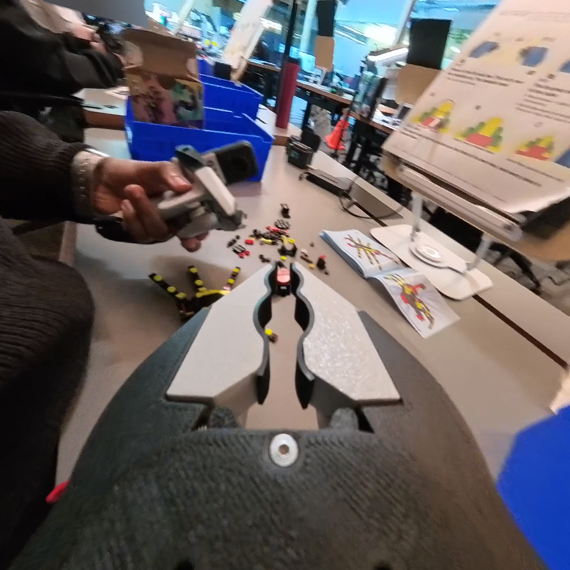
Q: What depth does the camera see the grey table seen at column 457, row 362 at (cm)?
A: Approx. 31.5 cm.
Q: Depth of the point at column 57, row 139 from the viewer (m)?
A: Approx. 0.266 m.
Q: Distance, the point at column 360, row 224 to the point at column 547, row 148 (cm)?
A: Approx. 29.9 cm.
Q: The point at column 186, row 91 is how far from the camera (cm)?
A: Approx. 49.0 cm.
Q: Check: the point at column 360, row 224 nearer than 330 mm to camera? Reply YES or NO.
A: NO.
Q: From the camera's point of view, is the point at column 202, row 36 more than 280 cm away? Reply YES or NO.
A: YES.
